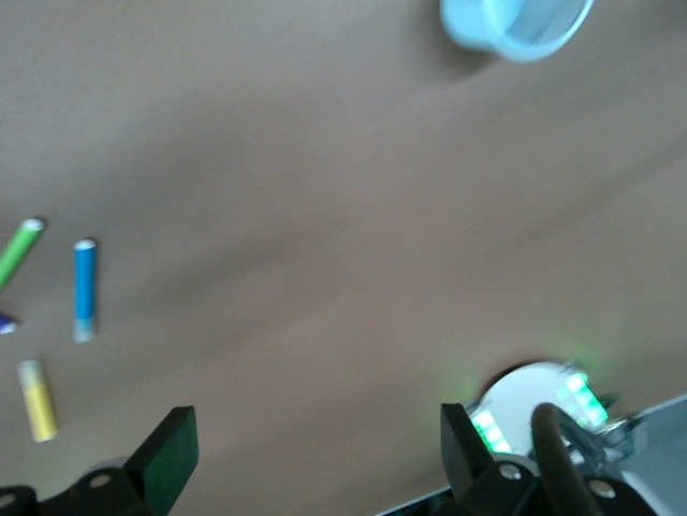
If the robot kept only the right half of the image, would the pale blue cup still be visible? -> Yes
Would cropping away the right half of the photo leave the pale blue cup in it? -> No
